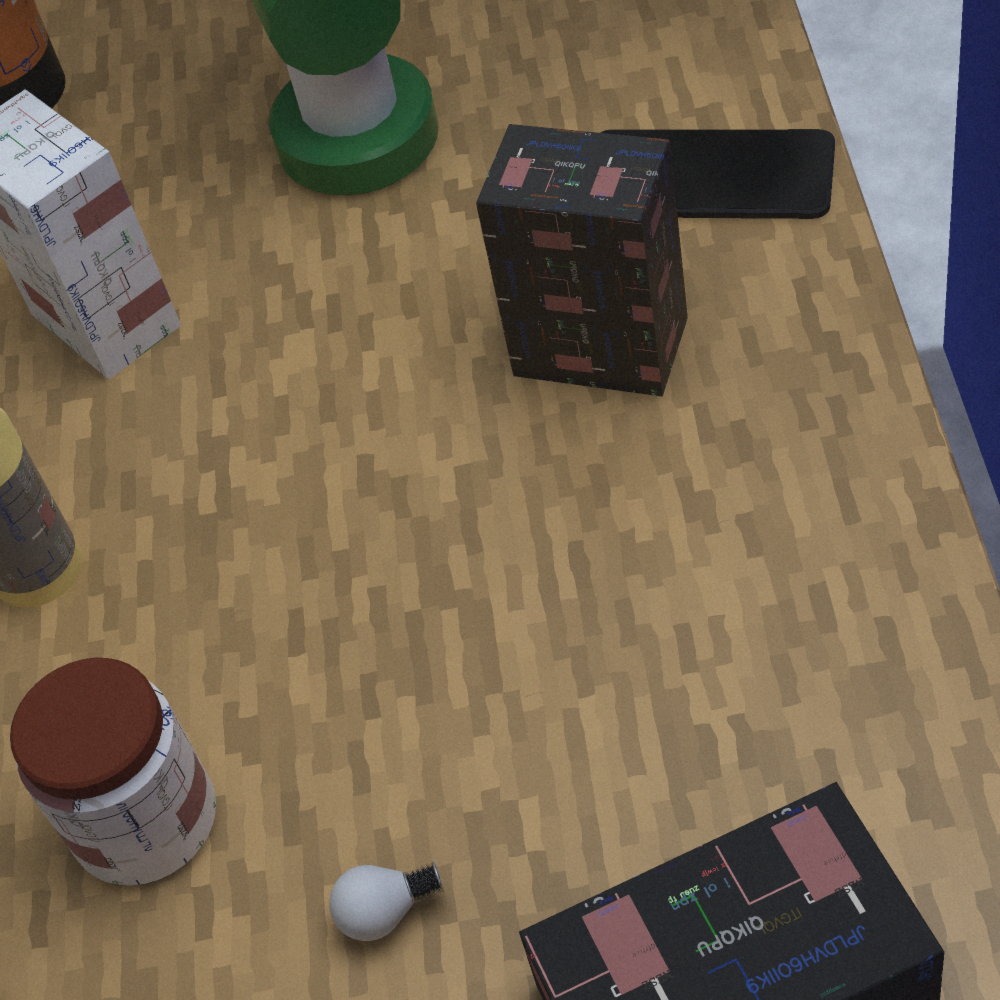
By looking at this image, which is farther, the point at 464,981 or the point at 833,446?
the point at 833,446

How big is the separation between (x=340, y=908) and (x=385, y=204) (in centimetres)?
53.1

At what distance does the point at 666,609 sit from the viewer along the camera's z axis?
42.08 inches

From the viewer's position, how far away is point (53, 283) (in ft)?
3.879

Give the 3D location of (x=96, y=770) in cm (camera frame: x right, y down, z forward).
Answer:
(-19.6, 13.2, 93.2)

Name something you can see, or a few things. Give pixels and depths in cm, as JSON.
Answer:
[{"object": "box", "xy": [76, 239], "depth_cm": 115.3}]

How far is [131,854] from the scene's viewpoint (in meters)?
0.981

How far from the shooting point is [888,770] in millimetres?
990

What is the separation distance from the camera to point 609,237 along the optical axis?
1.060 m

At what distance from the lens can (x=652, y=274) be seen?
1086mm

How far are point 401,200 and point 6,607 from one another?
0.385 m

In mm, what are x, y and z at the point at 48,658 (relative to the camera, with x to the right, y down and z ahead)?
(-262, 92, 1111)

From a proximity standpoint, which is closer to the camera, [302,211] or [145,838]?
[145,838]

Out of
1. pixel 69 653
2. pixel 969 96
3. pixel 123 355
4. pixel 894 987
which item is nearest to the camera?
pixel 894 987

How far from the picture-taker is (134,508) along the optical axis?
3.836 ft

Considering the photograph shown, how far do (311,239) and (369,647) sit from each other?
1.097 ft

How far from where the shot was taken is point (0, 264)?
1.318 meters

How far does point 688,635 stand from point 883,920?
22.9 centimetres
